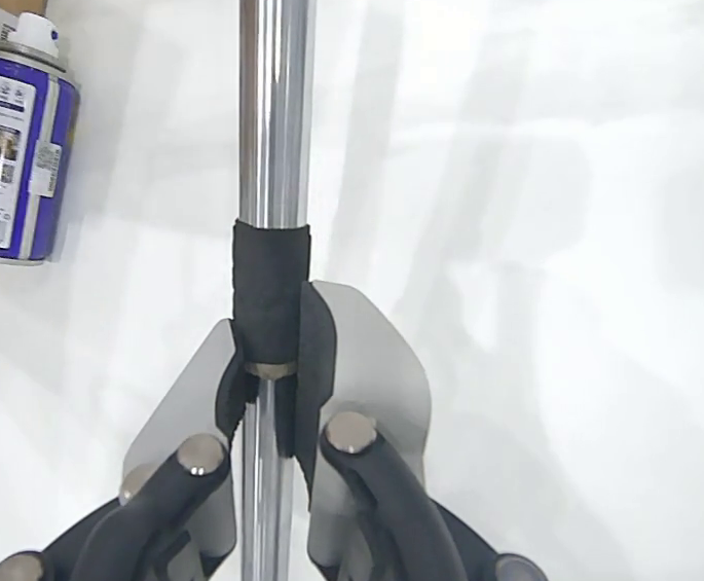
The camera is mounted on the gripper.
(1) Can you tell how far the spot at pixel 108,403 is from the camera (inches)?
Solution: The spot at pixel 108,403 sits about 9.5 inches away.
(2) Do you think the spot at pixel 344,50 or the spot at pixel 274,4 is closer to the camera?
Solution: Closer: the spot at pixel 274,4
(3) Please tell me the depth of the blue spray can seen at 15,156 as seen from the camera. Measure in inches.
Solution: Its depth is about 8.6 inches.
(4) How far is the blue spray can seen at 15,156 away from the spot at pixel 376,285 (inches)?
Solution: That's roughly 7.2 inches.
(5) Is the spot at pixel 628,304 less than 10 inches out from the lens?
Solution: yes
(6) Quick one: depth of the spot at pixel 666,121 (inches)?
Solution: The spot at pixel 666,121 sits about 6.3 inches away.
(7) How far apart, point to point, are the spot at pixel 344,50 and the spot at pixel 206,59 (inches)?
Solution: Straight line: 2.7 inches.
